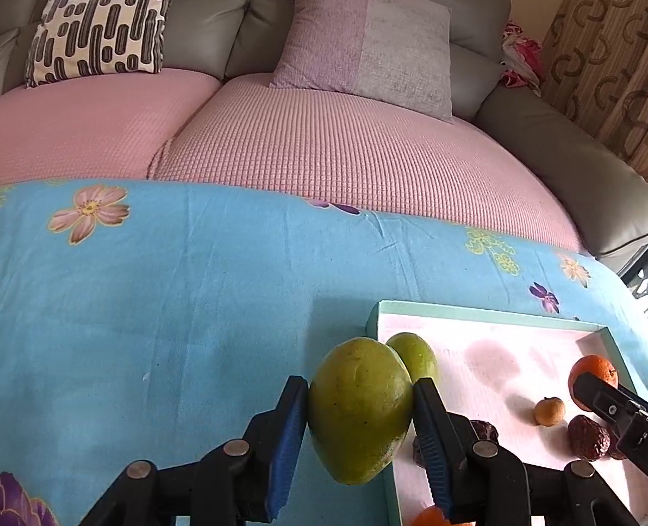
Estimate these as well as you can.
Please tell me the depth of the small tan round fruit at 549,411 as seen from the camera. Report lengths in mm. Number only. 192
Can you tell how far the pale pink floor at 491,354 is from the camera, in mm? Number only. 247
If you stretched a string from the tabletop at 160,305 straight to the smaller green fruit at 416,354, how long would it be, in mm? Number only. 175
